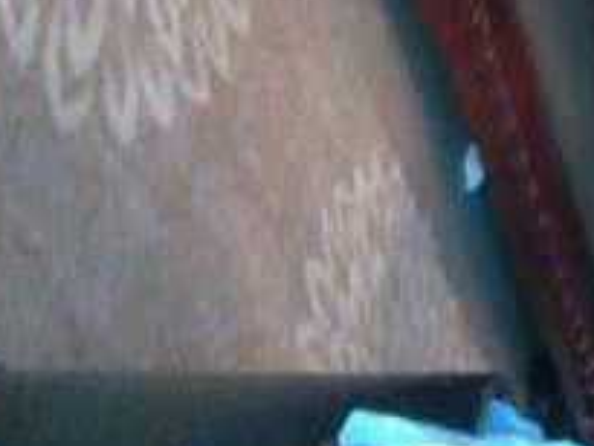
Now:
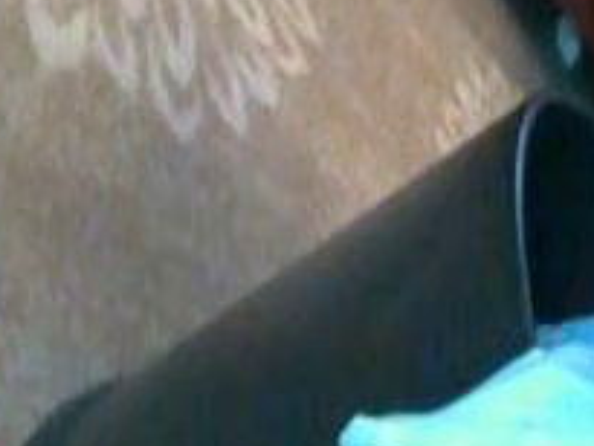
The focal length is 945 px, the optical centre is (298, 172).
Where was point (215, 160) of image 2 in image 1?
[90, 160]
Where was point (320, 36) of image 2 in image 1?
[231, 74]
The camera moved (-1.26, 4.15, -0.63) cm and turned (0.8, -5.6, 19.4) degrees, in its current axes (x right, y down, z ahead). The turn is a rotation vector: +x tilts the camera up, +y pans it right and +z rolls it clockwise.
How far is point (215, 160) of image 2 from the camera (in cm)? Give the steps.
In image 1: (90, 160)
Lens distortion: small
Without the rotation = (90, 160) rotated by (-0.8, 5.6, -19.4) degrees = (193, 226)
Disparity in y = 226 - 160 = 66 px
Pixels from centre = 226 - 172 = 54 px
Depth = (focal length × move down - pixels from centre × move ahead) / disparity = (945 × 4.15 - 54 × (-0.63)) / 66 = (3921.75 - (-34.02)) / 66 = 3955.77 / 66 = 59.9 cm
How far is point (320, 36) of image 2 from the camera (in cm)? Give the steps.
In image 1: (231, 74)
Lens distortion: small, but non-square pixels can throw off triangulation
Depth by eye ≈ 74.3 cm
